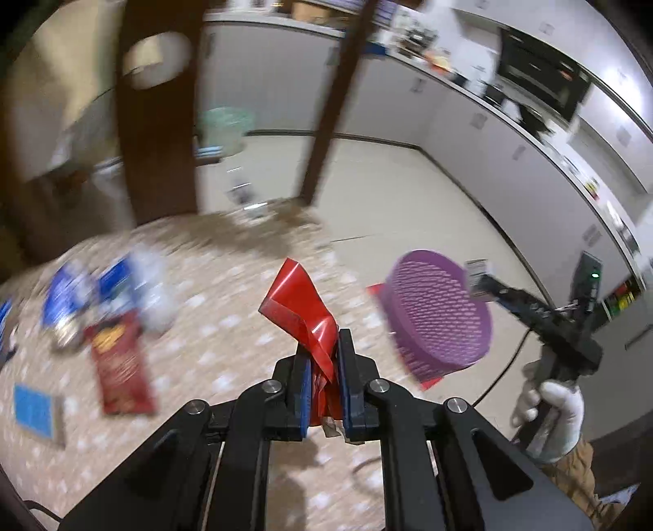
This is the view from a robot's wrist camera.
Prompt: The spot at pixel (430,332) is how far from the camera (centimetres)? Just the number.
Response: 50.2

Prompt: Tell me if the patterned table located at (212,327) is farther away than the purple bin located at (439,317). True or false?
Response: false

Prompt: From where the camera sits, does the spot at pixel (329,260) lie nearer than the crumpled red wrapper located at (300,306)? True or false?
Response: false

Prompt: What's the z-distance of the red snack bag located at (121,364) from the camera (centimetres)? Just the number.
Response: 14.7

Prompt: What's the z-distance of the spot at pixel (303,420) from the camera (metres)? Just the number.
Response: 0.064

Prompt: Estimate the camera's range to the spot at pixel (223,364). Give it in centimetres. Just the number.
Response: 20.6

